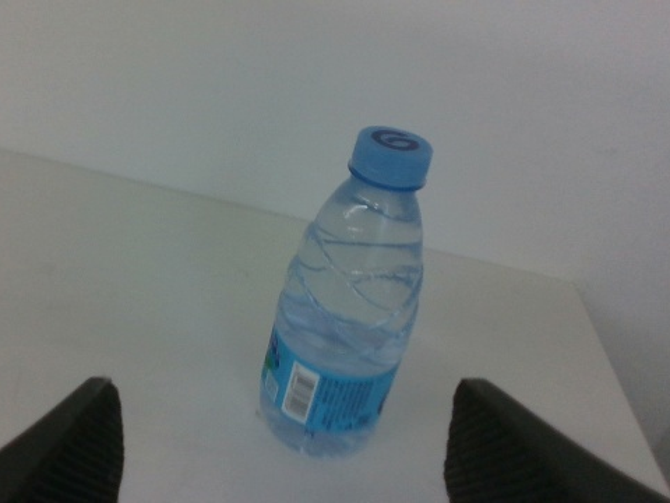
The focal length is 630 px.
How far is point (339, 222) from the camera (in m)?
0.262
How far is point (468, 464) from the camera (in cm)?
10.8
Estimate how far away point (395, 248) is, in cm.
26.0
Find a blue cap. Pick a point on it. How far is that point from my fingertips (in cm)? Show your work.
Where the fingertips would meet: at (290, 419), depth: about 11.9 cm
Blue cap: at (392, 154), depth: about 23.9 cm
Forward = object depth - fingertip depth = 23.9 - 11.9 = 12.0 cm
Right of the fingertips: about 4.5 cm
Down from the fingertips: about -6.8 cm
Distance = sqrt(forward^2 + right^2 + down^2) = sqrt(12.0^2 + 4.5^2 + (-6.8)^2) = 14.5 cm
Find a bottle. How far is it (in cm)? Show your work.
Location: (349, 295)
Edges: (288, 272), (416, 311)
Size in pixels = sqrt((416 - 288)^2 + (311 - 272)^2) = 134 px
Physical size: about 6.0 cm
Distance from the camera = focal length * physical size / size in pixels = 630 * 6.0 / 134 = 28.2 cm
